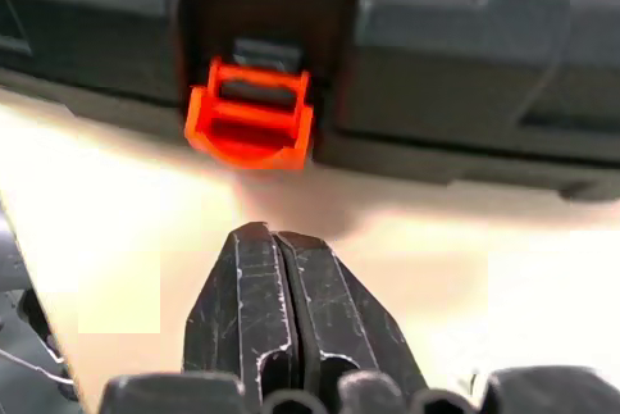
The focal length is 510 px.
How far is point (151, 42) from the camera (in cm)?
11.7
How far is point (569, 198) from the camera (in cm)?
14.4
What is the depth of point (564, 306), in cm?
14.1
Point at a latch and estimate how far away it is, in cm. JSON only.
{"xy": [249, 115], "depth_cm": 12.0}
